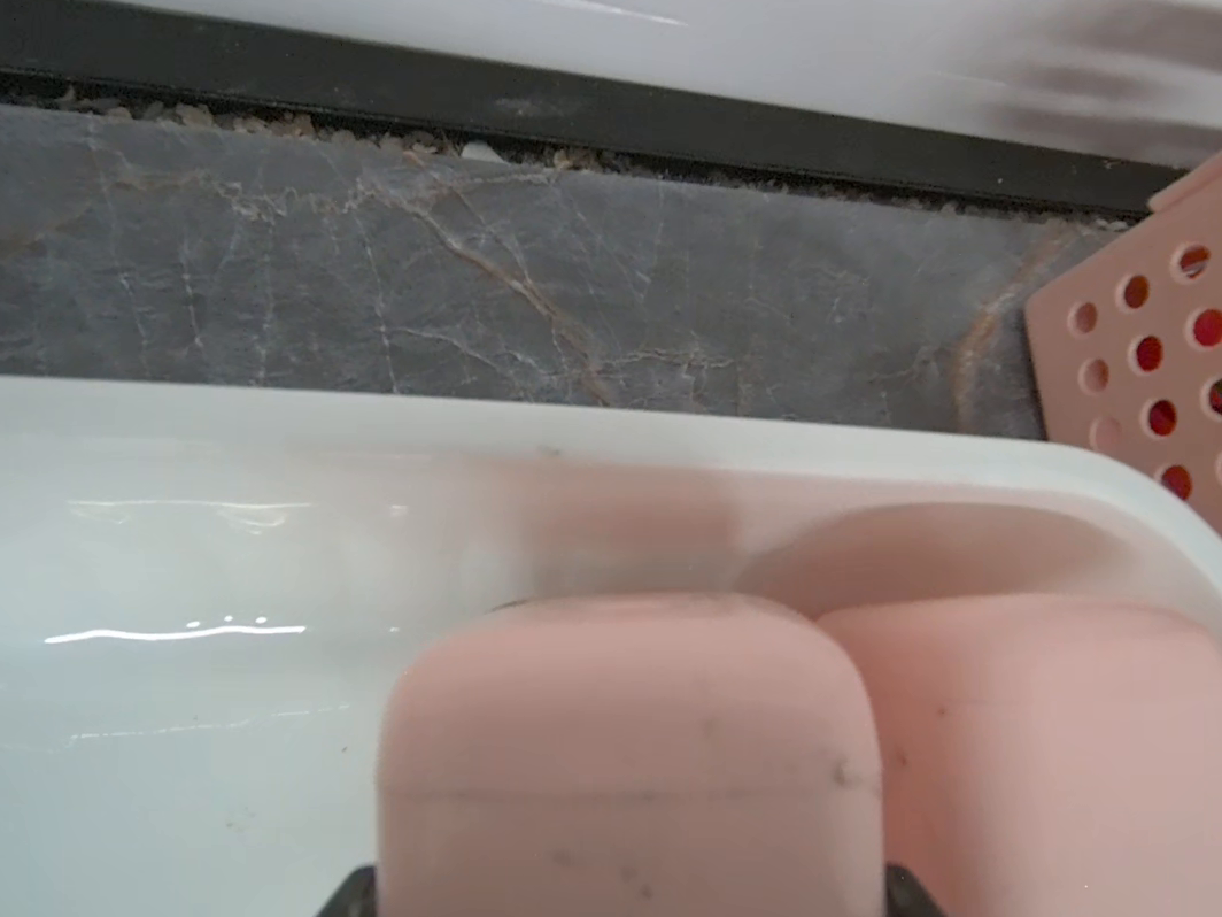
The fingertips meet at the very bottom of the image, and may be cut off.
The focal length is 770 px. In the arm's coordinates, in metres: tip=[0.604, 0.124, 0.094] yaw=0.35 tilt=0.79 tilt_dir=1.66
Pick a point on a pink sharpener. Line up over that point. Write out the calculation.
Pink sharpener: pixel (623, 795)
Where the gripper would land: (633, 907)
Offset right in the image ≈ -0.008 m
Offset up in the image ≈ 0.014 m
Image right, in the arm's axes = (cos(yaw), sin(yaw)) = (cos(0.35), sin(0.35)) = (0.939, 0.343)
Image up, in the arm's axes = (-sin(yaw), cos(yaw)) = (-0.343, 0.939)
Move = offset right × image right + offset up × image up = -0.008 × (0.939, 0.343) + 0.014 × (-0.343, 0.939) = (-0.012, 0.010) m
Target = tip + move = (0.604, 0.124) + (-0.012, 0.010) = (0.592, 0.134) m
Length of the move = √((-0.012)² + 0.010²) = 0.016 m
Lined up to begin with (within 0.02 m)? 0.016 < 0.02, so yes
